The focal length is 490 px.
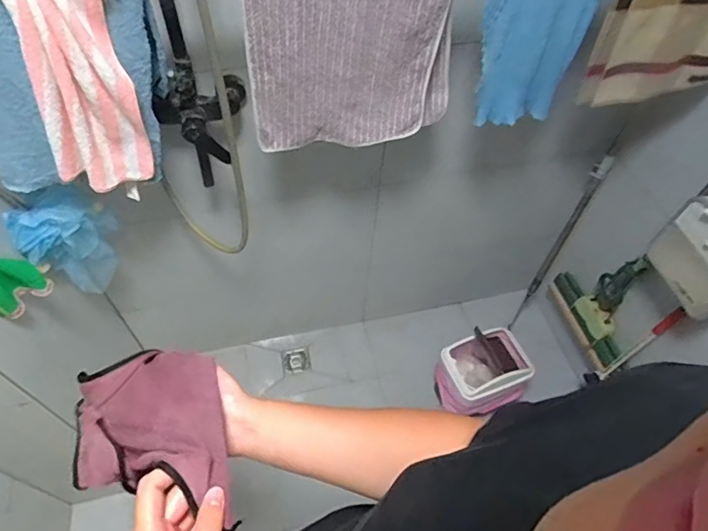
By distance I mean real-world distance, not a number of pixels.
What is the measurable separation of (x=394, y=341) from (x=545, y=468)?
154.7 centimetres

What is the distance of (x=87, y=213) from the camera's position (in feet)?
3.10

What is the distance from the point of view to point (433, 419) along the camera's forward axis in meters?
0.55

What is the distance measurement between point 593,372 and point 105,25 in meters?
1.47

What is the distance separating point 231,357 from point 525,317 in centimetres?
103.8

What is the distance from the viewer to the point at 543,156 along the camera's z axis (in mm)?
1240

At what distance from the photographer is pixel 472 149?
49.37 inches

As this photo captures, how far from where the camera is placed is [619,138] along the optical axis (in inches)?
43.33

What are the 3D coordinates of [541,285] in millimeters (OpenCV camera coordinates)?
(624, 60, 1658)

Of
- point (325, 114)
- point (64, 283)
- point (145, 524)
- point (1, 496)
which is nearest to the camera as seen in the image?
point (145, 524)

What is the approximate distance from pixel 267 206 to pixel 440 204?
525 millimetres

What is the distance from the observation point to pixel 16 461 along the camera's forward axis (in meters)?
1.10

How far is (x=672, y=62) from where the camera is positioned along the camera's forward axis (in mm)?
831

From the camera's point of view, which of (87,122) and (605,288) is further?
(605,288)

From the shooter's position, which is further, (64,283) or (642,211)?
(642,211)

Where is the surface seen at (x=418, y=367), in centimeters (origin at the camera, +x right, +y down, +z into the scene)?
(23.7, 37.2, 184.9)

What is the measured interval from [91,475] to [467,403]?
111.7 cm

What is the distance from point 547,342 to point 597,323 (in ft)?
0.93

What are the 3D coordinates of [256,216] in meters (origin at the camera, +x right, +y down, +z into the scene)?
(-0.289, -0.148, 1.421)

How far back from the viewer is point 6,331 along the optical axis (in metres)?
0.84

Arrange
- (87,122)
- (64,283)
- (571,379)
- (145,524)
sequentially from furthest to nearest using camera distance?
(571,379) → (64,283) → (87,122) → (145,524)

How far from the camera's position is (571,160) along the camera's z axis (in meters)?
1.24
